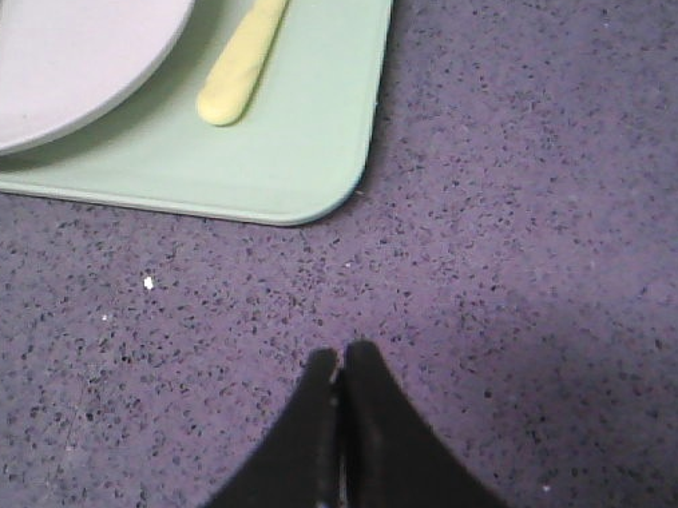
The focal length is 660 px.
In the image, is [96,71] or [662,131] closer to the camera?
[662,131]

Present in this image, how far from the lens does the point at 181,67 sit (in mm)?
310

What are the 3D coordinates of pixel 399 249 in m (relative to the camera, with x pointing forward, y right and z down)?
(0.273, 0.025, -0.002)

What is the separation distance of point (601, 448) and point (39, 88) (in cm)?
28.3

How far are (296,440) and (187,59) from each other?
0.867 feet

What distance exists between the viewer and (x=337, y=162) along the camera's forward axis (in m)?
0.282

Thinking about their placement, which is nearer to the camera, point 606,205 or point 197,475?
point 197,475

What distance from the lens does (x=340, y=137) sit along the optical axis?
0.946ft

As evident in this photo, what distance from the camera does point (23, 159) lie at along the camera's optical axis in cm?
29.5

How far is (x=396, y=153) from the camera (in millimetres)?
288

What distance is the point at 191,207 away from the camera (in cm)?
27.1

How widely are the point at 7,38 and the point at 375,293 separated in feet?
0.718

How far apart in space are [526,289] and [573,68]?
0.358 feet

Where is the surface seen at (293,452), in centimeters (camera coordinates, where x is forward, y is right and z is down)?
(8.1, -0.5, 2.4)

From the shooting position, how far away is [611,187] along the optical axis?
276mm

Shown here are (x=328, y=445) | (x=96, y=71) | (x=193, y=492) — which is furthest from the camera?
(x=96, y=71)

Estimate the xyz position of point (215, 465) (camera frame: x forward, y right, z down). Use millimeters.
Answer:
(248, -45, 78)

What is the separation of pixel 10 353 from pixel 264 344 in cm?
10.2

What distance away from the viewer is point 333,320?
0.866ft

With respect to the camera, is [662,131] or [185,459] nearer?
[185,459]

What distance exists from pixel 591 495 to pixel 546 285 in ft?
0.250

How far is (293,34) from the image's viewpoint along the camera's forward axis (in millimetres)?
312

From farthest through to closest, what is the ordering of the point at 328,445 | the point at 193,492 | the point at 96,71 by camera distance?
the point at 96,71 → the point at 193,492 → the point at 328,445
